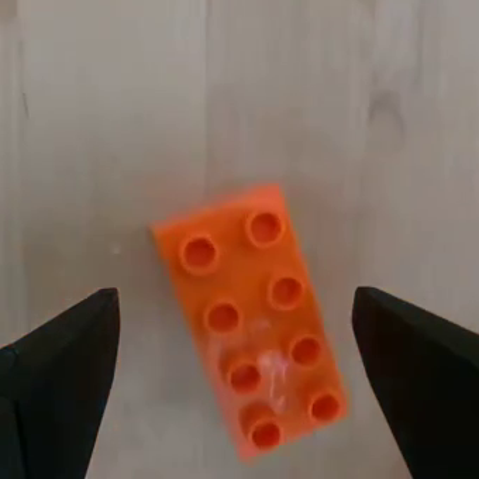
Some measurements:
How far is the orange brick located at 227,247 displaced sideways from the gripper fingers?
0.2 cm left

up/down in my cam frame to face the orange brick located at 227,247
up

